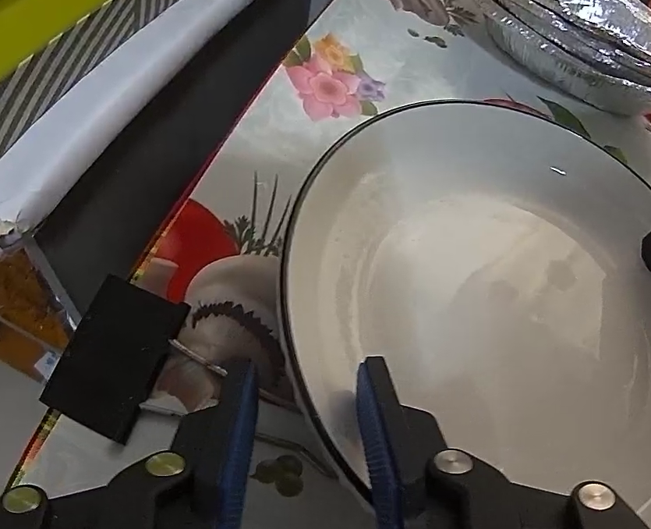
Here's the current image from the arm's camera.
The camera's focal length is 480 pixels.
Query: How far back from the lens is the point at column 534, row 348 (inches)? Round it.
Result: about 6 in
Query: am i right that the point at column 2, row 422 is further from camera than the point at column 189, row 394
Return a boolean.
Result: true
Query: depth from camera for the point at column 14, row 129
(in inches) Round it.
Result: about 7 in
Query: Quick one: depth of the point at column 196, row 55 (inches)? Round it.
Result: about 11 in
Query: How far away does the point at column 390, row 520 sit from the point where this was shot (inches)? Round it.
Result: about 3 in
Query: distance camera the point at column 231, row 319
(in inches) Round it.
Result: about 6 in
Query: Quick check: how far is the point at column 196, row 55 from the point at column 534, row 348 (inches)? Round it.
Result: about 10 in
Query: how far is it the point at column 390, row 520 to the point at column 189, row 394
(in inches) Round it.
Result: about 3 in
